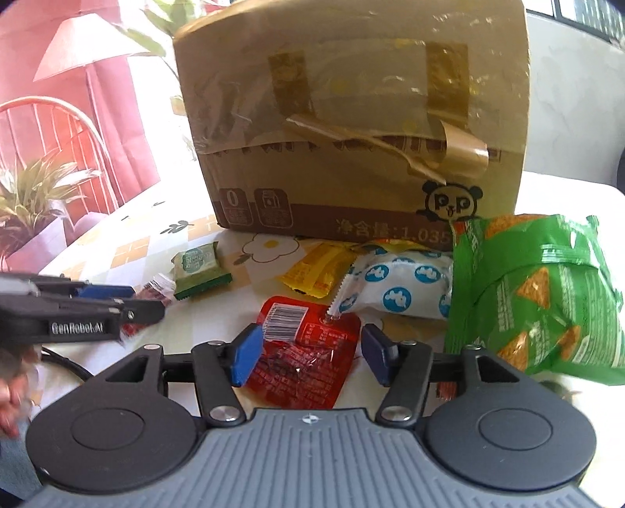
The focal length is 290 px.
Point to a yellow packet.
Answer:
(318,270)

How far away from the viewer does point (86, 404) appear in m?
0.047

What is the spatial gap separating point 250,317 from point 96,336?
0.109m

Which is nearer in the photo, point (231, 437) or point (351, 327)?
point (231, 437)

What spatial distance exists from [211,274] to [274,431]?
0.192 metres

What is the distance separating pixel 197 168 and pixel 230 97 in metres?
0.396

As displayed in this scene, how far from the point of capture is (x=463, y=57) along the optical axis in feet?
0.428

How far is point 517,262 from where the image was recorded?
116 millimetres

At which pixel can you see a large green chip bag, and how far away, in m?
(535,297), 0.102 m

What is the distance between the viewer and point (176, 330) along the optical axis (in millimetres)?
201

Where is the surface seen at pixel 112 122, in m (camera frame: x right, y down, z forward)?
(-0.399, -0.274, 0.441)

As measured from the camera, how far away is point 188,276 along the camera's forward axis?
22.9 cm

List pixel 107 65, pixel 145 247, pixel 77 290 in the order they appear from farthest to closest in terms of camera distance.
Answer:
1. pixel 107 65
2. pixel 145 247
3. pixel 77 290

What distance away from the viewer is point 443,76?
14.4 centimetres

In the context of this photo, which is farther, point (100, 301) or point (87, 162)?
point (87, 162)

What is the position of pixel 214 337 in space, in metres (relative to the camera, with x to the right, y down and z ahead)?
(-0.067, 0.056, 0.192)

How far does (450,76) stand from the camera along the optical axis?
143mm

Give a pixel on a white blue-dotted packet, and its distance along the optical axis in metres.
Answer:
(402, 289), 0.167 metres

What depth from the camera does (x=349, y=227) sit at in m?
0.247

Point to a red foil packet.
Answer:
(309, 352)

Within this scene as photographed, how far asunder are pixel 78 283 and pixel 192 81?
20.0 centimetres

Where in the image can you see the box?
[352, 117]
